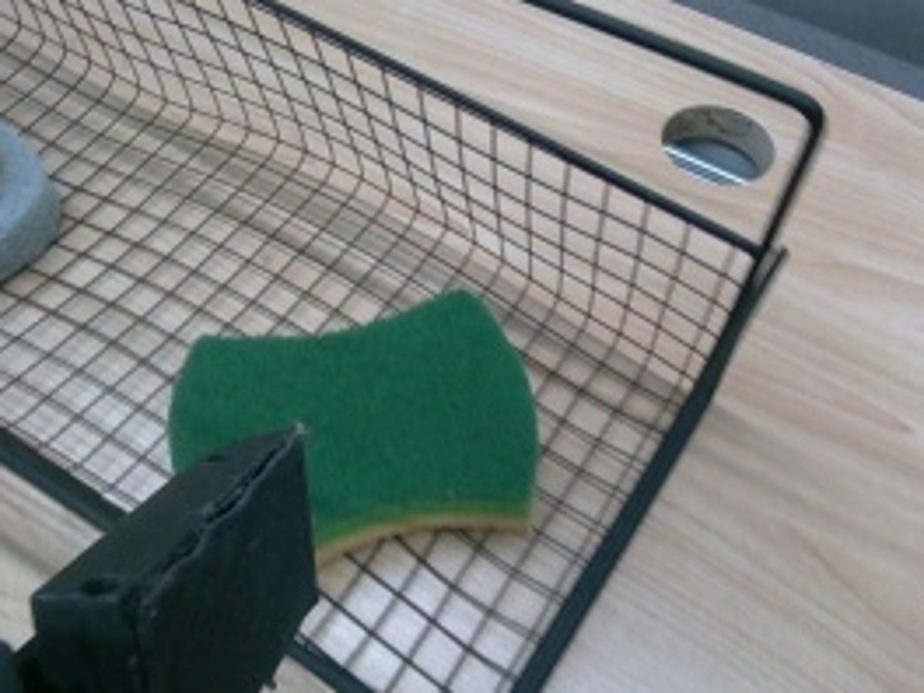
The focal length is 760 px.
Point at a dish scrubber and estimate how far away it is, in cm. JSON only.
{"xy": [407, 390], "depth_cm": 21.9}
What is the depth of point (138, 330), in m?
0.253
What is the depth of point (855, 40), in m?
1.334
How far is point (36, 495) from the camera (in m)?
0.223
